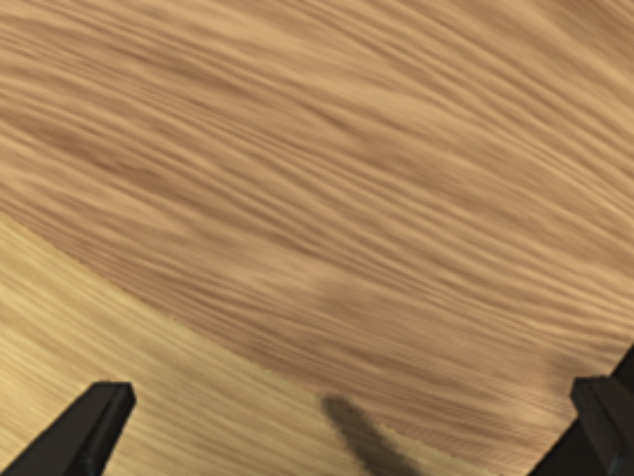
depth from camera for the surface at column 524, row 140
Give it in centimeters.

About 14.6 cm.

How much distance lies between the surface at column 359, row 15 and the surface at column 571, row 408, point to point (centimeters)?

About 17.1 cm.

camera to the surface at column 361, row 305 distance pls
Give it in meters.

About 0.171 m.

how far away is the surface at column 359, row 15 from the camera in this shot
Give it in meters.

About 0.136 m.

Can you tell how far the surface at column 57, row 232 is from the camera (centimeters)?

About 16.6 cm.

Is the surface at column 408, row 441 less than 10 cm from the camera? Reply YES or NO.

NO.

